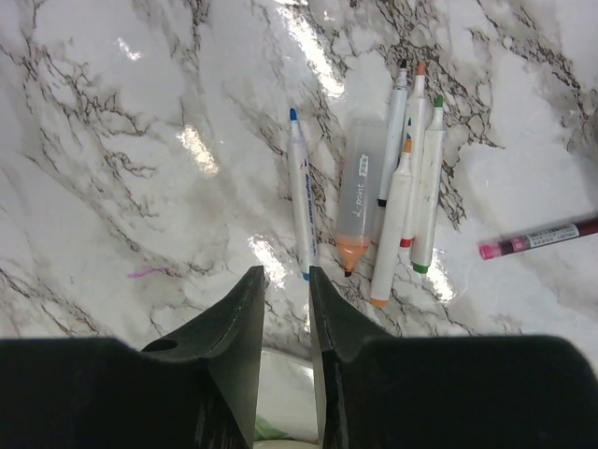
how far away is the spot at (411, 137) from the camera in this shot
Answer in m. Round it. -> Its depth is about 0.22 m.
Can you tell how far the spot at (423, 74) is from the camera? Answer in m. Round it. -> The spot at (423, 74) sits about 0.21 m away.
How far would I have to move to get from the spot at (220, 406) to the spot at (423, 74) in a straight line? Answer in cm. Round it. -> I'd say 21 cm.
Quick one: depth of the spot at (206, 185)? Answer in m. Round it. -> Depth: 0.25 m.
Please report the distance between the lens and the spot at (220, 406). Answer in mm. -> The camera is 69 mm from the spot at (220, 406).
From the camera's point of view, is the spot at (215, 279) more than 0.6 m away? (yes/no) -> no
